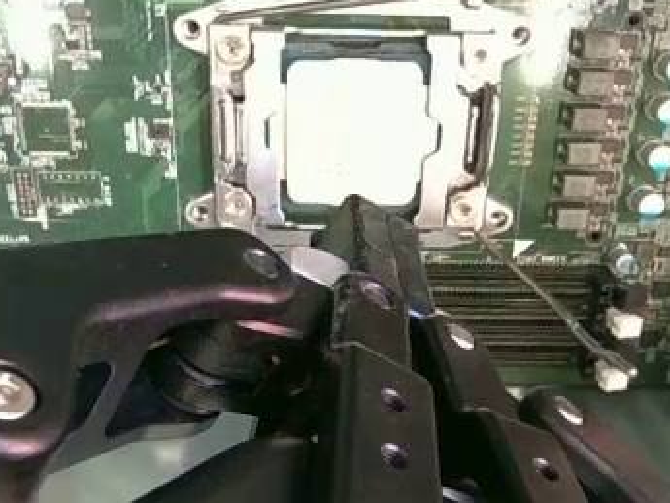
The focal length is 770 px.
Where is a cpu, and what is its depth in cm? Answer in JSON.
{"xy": [356, 125], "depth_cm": 22.5}
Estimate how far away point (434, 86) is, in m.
0.22
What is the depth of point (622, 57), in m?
0.22
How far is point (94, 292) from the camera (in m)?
0.09
